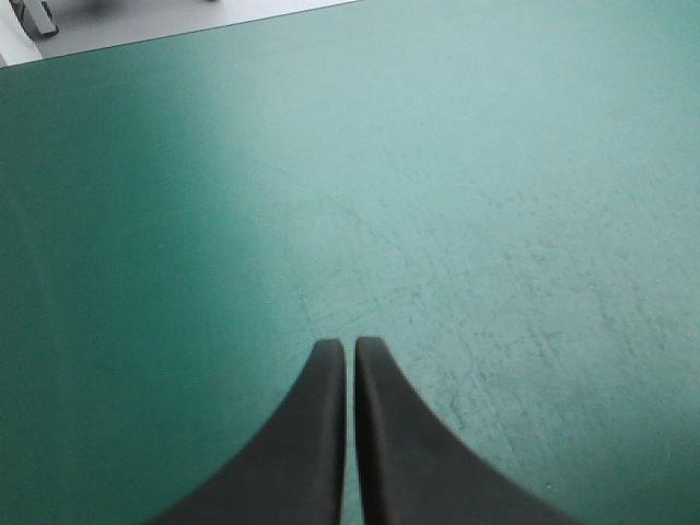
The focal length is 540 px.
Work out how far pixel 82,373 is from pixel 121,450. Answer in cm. 6 centimetres
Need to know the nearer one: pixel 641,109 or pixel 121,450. Pixel 121,450
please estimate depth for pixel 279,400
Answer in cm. 33 centimetres
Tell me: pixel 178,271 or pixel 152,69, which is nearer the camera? Pixel 178,271
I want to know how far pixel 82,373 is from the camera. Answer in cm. 35 centimetres
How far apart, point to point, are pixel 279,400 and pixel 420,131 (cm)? 25 centimetres
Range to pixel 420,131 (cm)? 46 centimetres
